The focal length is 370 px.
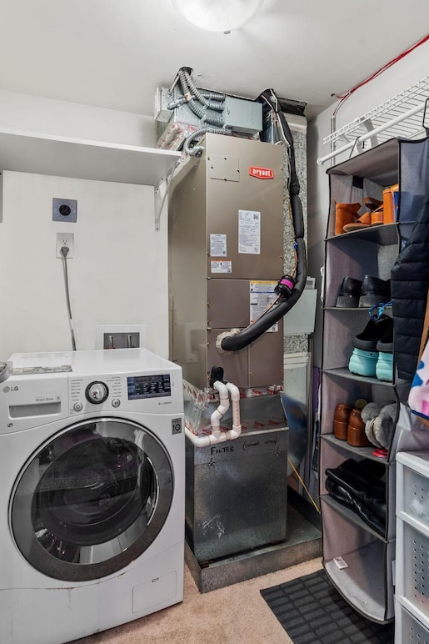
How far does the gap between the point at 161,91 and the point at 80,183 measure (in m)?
0.71

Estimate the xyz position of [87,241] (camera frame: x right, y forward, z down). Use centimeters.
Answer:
(-77, 216, -49)

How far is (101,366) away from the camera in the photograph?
5.32 ft

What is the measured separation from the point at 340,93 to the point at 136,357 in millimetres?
1975

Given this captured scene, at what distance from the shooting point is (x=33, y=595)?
138cm

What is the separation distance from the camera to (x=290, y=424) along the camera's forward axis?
7.74 ft

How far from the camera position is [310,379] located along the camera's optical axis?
2398 mm

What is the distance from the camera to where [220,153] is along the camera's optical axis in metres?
1.85

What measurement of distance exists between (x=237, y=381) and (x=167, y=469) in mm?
587

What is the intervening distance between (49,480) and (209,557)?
3.08 feet

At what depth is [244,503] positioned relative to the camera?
1.93 metres

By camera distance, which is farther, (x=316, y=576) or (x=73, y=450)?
(x=316, y=576)

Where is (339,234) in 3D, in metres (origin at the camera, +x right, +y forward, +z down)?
(0.55, 1.64, -0.39)

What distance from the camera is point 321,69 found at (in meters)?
1.97

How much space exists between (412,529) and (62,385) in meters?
1.35

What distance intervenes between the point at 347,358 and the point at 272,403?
49cm

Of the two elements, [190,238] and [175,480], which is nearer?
[175,480]

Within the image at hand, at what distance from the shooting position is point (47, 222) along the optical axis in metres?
2.06

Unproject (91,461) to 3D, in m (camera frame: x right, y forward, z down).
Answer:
(-0.50, 1.47, 0.56)

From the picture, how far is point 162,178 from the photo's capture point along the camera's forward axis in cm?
218
